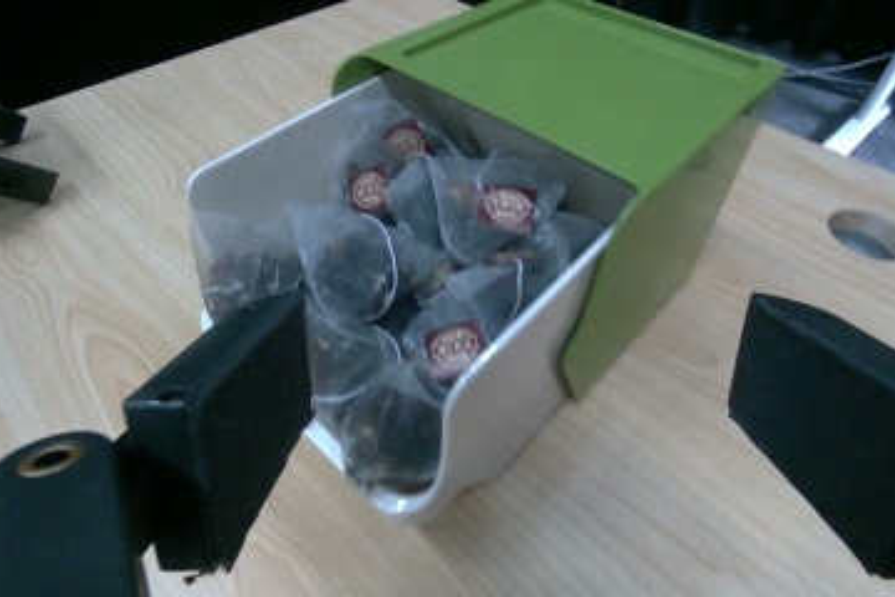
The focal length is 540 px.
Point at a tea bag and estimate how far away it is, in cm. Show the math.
Pixel: (391, 424)
Edges: (387, 485), (395, 366)
Size in pixels = √((395 - 387)² + (485 - 366)²) = 119 px
Actual size ≈ 3.8 cm
Distance = focal length · actual size / size in pixels = 540 · 3.8 / 119 = 17.2 cm
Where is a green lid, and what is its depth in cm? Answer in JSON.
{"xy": [627, 90], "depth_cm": 21.9}
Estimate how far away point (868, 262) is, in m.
0.33
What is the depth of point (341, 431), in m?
0.18
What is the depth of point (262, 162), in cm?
21.5
